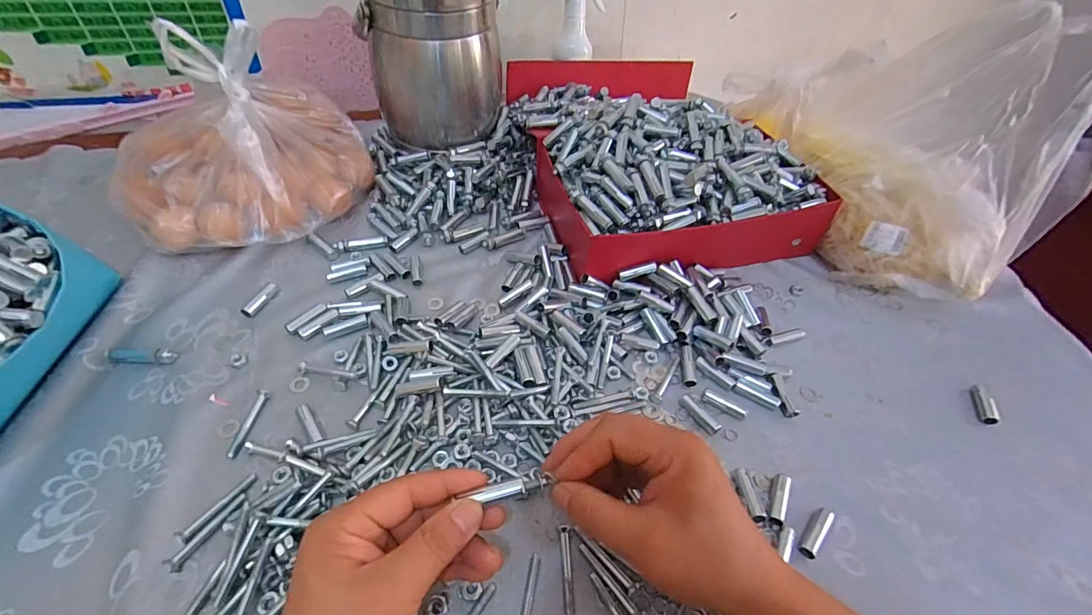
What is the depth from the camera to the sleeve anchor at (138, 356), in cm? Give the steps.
Opposite edges: (107, 356), (178, 357)
Real size across the line of sight: about 6.2 cm
Size in the image = sqrt((178 - 107)^2 + (357 - 356)^2) = 71 px
Focal length: about 470 px
Distance from the camera = focal length * real size / size in the image = 470 * 6.2 / 71 = 41.0 cm
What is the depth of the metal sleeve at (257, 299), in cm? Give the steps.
Opposite edges: (244, 315), (276, 285)
Real size across the line of sight: about 4.3 cm
Size in the image = sqrt((276 - 244)^2 + (315 - 285)^2) = 44 px
Distance from the camera = focal length * real size / size in the image = 470 * 4.3 / 44 = 45.9 cm
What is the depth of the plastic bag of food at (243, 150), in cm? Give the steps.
Opposite edges: (113, 172), (375, 172)
Real size across the line of sight: about 26.8 cm
Size in the image = 375 - 113 = 262 px
Distance from the camera = focal length * real size / size in the image = 470 * 26.8 / 262 = 48.1 cm
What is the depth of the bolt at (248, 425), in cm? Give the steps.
Opposite edges: (266, 390), (229, 458)
Real size across the line of sight: about 6.2 cm
Size in the image = sqrt((266 - 229)^2 + (458 - 390)^2) = 77 px
Distance from the camera = focal length * real size / size in the image = 470 * 6.2 / 77 = 37.8 cm
